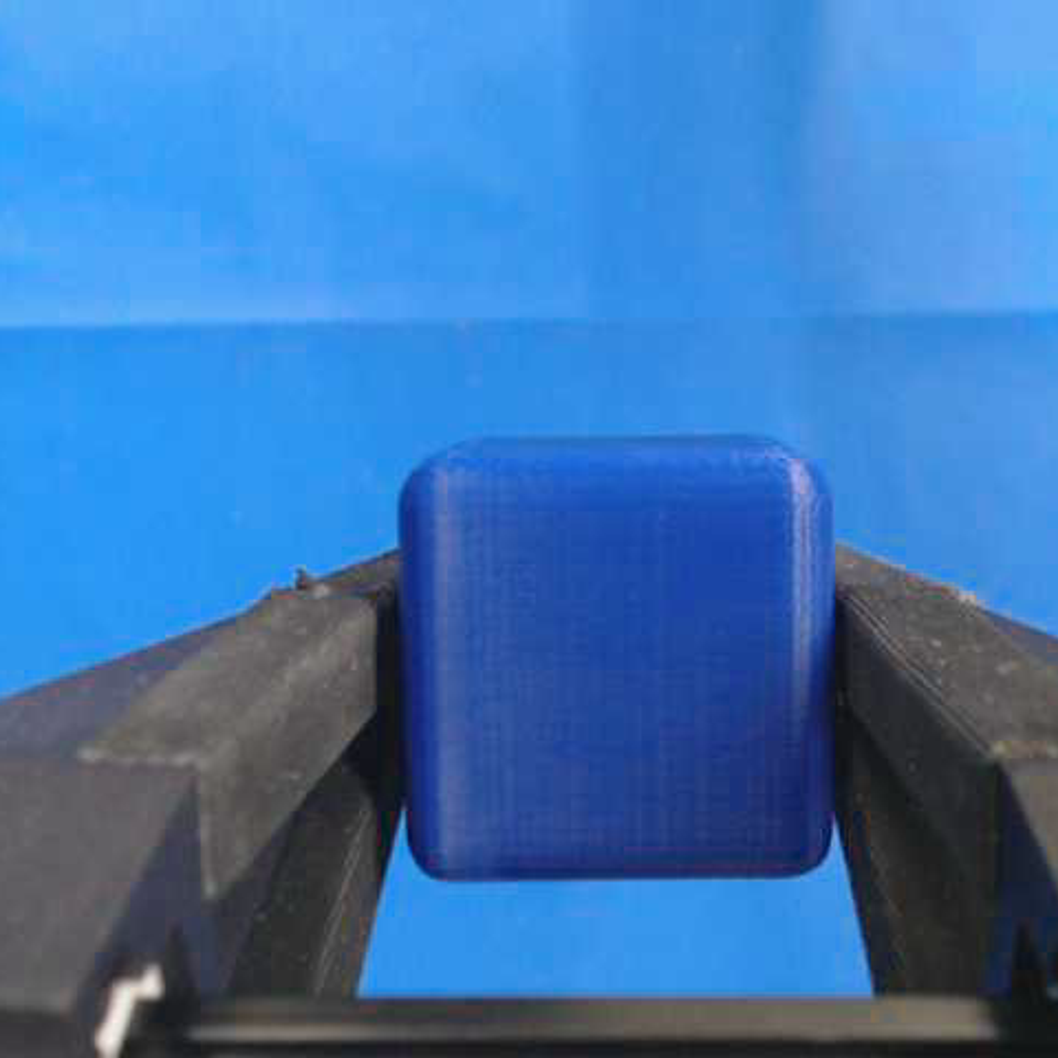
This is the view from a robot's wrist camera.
A grasp on the block requires a jaw opening of about 0.042 m.
Looking through the camera, the block is about 0.134 m away.
